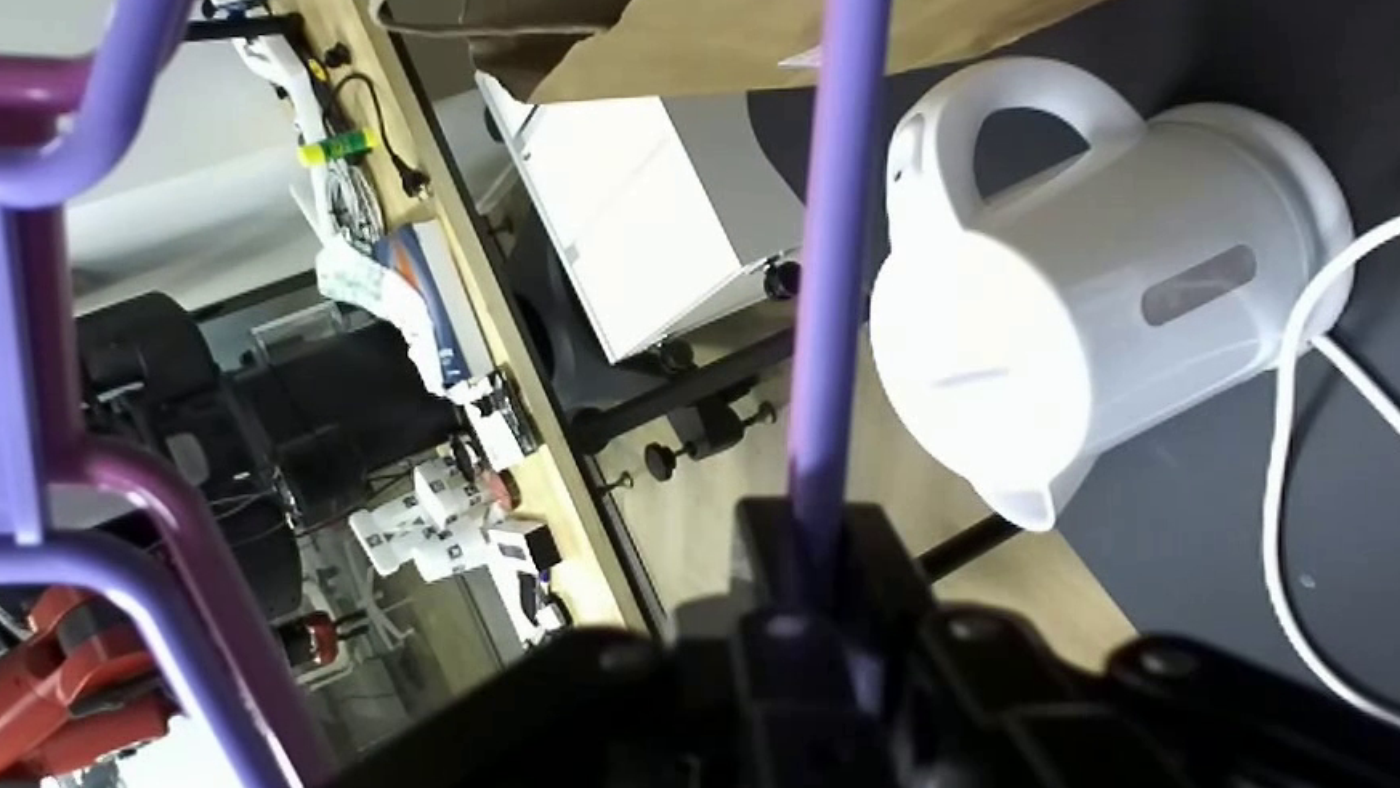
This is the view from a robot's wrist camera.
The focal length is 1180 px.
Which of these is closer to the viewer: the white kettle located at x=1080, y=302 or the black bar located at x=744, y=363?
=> white kettle
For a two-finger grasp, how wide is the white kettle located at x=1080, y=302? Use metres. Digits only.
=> 0.21
